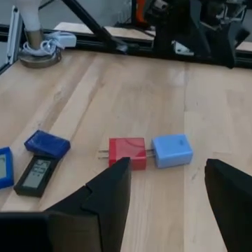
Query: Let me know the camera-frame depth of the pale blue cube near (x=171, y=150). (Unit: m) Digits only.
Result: 0.34
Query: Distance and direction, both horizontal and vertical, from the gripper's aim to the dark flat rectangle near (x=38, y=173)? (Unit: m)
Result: left: 0.16, down: 0.12
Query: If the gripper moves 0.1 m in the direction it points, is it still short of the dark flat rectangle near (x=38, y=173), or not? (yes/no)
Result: Yes.
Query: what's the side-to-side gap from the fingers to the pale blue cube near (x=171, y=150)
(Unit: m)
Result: right: 0.03
